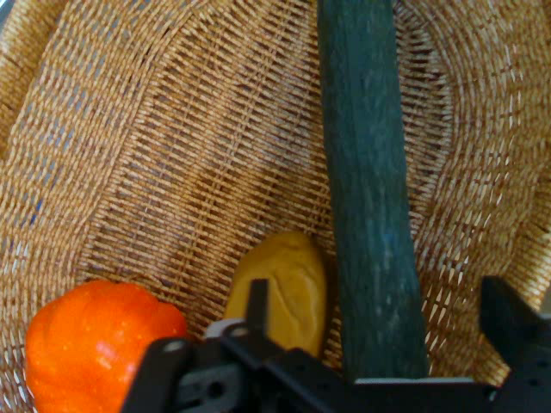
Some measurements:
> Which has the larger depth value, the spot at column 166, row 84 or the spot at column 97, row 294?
The spot at column 166, row 84.
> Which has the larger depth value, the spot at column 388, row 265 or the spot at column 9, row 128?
The spot at column 9, row 128.
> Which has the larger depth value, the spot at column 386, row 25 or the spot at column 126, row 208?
The spot at column 126, row 208.
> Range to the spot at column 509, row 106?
25.7 cm.
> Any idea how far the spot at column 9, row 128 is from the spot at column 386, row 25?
19.2 cm.
